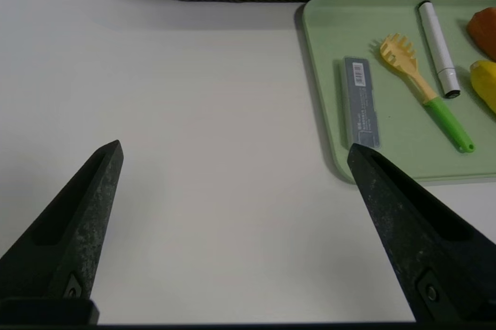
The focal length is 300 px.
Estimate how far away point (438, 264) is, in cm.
7.4
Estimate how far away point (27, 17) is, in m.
0.382
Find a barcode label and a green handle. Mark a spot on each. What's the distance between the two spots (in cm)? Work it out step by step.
Barcode label: pixel (357, 66), depth ≈ 36.9 cm
Green handle: pixel (452, 126), depth ≈ 35.6 cm
Difference in the image plane ≈ 13.0 cm
Depth difference = 36.9 − 35.6 = 1.3 cm
Total distance = √(difference in the image plane² + depth difference²) = √(13.0² + 1.3²) = 13.1 cm
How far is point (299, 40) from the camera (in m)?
0.400
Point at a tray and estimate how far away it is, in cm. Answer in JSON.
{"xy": [349, 23], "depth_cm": 41.3}
